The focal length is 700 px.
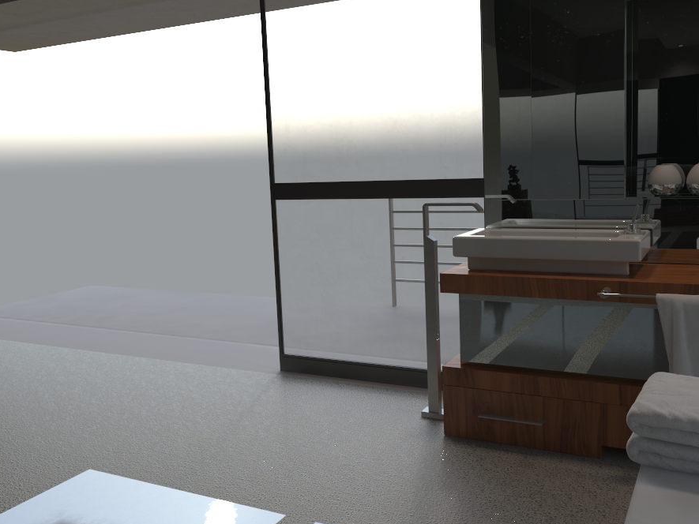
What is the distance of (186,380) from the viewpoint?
398 cm

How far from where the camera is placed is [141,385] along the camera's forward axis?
393cm

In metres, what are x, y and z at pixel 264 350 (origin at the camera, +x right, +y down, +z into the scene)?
(-0.54, 0.57, 4.53)

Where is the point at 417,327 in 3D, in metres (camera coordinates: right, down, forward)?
(0.90, 0.86, 9.25)

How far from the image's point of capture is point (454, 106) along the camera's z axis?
233 inches

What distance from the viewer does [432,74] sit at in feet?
19.4

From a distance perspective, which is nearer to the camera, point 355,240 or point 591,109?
point 591,109

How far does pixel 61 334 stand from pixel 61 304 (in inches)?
52.2

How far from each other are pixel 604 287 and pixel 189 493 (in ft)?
5.63

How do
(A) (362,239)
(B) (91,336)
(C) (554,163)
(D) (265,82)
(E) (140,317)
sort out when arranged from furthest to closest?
1. (A) (362,239)
2. (E) (140,317)
3. (B) (91,336)
4. (D) (265,82)
5. (C) (554,163)

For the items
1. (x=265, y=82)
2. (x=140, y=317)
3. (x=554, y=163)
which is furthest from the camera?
(x=140, y=317)

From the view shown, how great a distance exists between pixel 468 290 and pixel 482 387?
41 cm

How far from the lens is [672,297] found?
242 cm

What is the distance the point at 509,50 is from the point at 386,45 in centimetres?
326

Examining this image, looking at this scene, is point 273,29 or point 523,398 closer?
point 523,398

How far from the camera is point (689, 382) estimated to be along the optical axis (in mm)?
1664

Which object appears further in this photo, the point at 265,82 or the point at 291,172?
the point at 291,172

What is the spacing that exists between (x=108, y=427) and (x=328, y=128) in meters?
3.84

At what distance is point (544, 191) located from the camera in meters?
3.10

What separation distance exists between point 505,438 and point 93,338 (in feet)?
10.9

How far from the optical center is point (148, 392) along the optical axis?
380 cm

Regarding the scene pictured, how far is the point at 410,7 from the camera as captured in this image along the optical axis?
6.12 meters

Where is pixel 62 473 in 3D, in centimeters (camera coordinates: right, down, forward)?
(-114, 84, 284)
